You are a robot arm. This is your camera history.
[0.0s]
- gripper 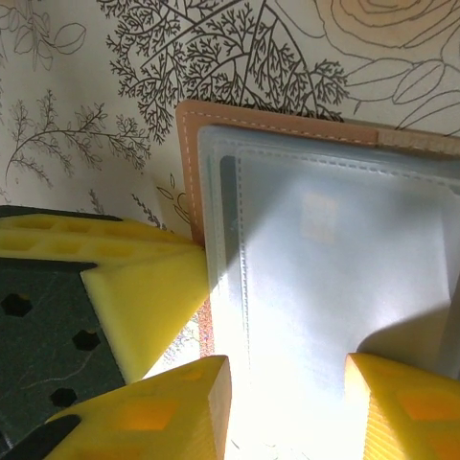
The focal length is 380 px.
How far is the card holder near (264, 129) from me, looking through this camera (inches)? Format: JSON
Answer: {"answer_in": 3.7}
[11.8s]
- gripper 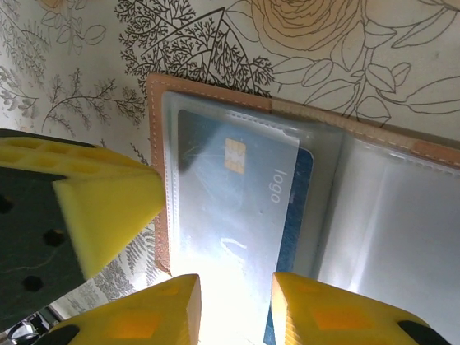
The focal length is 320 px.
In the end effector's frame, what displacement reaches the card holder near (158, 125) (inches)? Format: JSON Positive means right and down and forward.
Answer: {"right_in": -1.4, "down_in": -1.0, "forward_in": 2.8}
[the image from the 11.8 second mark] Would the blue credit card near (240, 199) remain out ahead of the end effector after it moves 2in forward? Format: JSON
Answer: {"answer": false}
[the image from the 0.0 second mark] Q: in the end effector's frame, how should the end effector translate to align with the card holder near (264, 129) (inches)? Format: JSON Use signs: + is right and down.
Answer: {"right_in": -0.2, "down_in": -2.2}
